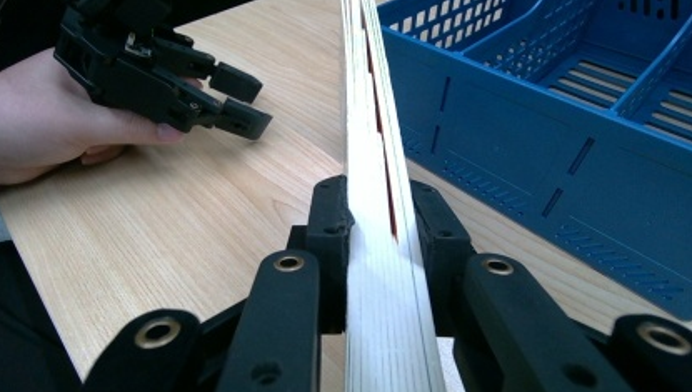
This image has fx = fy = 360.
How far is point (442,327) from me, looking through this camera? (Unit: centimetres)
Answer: 8.4 cm or so.
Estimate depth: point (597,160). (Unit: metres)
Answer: 0.179 m.
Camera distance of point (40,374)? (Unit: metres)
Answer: Depth: 0.201 m.
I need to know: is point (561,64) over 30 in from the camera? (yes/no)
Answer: no
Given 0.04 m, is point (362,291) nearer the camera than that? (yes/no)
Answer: no
